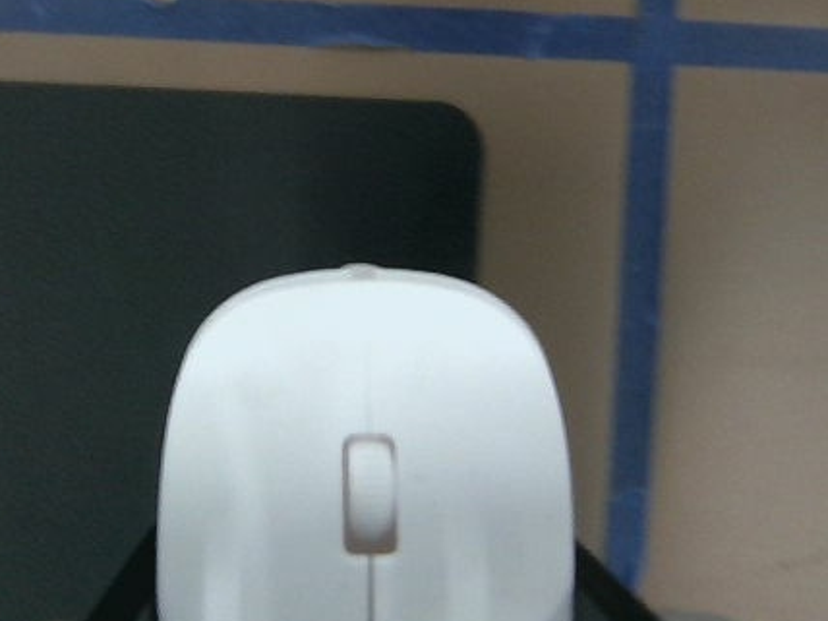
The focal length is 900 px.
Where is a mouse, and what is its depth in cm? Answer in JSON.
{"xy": [366, 532], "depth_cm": 13.6}
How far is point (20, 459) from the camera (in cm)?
20.2
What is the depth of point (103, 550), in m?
0.20
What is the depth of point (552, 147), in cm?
20.3
